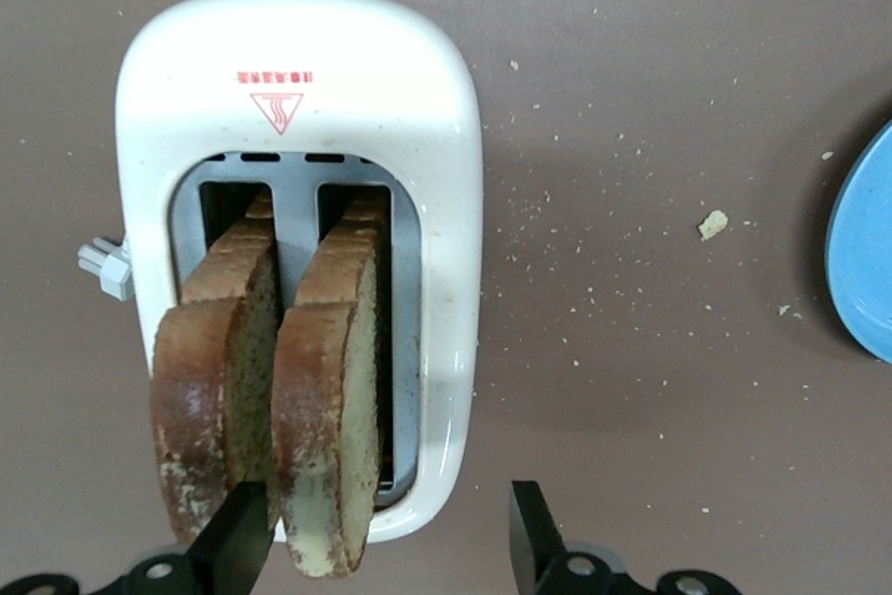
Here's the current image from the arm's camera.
Q: the slice @ (x=330, y=414) relative to the jaws, all three axes please
I need it in mm.
A: left: 14, up: 30, back: 12
